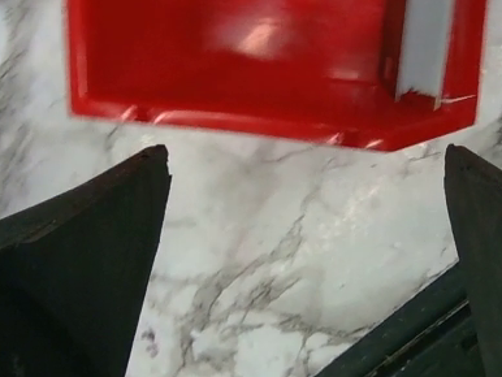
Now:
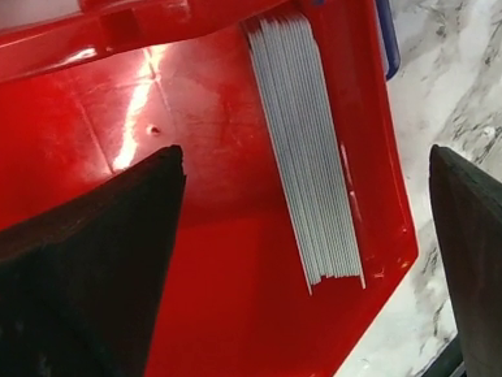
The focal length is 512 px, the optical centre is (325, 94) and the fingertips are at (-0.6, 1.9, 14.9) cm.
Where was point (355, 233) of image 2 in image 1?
[443, 69]
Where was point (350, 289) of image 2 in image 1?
[427, 103]
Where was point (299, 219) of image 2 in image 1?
[407, 43]
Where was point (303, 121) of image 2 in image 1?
out of view
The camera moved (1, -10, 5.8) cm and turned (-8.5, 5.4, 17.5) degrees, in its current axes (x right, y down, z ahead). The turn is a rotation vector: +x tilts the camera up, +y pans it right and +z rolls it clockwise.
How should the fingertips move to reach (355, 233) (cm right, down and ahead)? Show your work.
In image 1: (443, 69)
Lens distortion: small
Without the rotation = (443, 69) rotated by (8.5, -5.4, -17.5) degrees = (371, -34)
Disparity in y = -34 - 233 = -267 px
Pixels from centre = -34 - 94 = -128 px
Depth = (focal length · move down - pixels from centre · move ahead) / disparity = (512 · (-10) - (-128) · 5.8) / (-267) = (-5120 - (-742.4)) / (-267) = -4377.6 / (-267) = 16.4 cm
Right of the camera = (x - centre x) · depth / focal length = (355 - 325) · 16.4 / 512 = 1.0 cm
Down from the camera = (y - centre y) · depth / focal length = (233 - 94) · 16.4 / 512 = 4.5 cm
Offset = (right, down, depth) - fingertips = (1.0, 4.5, 16.4) - (-0.6, 1.9, 14.9) = (1.6, 2.6, 1.5) cm
Would closing now pinch that exact spot? no
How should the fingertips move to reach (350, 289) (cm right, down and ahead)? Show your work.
In image 1: (427, 103)
Lens distortion: small
Without the rotation = (427, 103) rotated by (8.5, -5.4, -17.5) degrees = (366, 4)
Disparity in y = 4 - 289 = -285 px
Pixels from centre = 4 - 94 = -90 px
Depth = (focal length · move down - pixels from centre · move ahead) / disparity = (512 · (-10) - (-90) · 5.8) / (-285) = (-5120 - (-522)) / (-285) = -4598 / (-285) = 16.1 cm
Right of the camera = (x - centre x) · depth / focal length = (350 - 325) · 16.1 / 512 = 0.8 cm
Down from the camera = (y - centre y) · depth / focal length = (289 - 94) · 16.1 / 512 = 6.1 cm
Offset = (right, down, depth) - fingertips = (0.8, 6.1, 16.1) - (-0.6, 1.9, 14.9) = (1.4, 4.2, 1.2) cm
Would closing now pinch that exact spot? no
